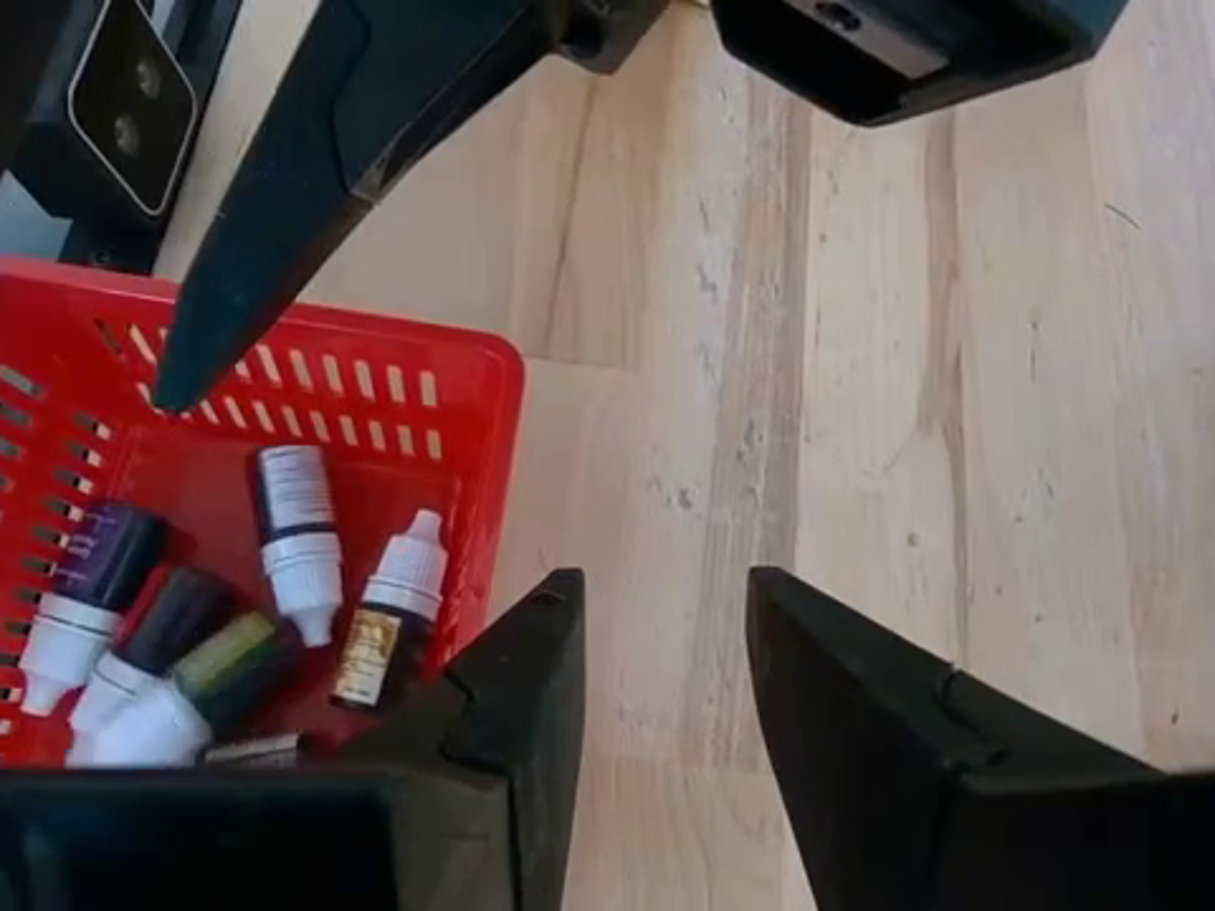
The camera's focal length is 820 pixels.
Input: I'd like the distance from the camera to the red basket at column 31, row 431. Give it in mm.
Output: 177 mm
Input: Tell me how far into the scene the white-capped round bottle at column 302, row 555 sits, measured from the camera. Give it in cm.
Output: 18.4 cm
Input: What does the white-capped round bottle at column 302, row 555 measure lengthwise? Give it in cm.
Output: 4.6 cm
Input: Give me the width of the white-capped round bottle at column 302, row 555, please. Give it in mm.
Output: 17 mm
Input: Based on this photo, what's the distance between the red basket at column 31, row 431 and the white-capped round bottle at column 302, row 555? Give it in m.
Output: 0.064 m
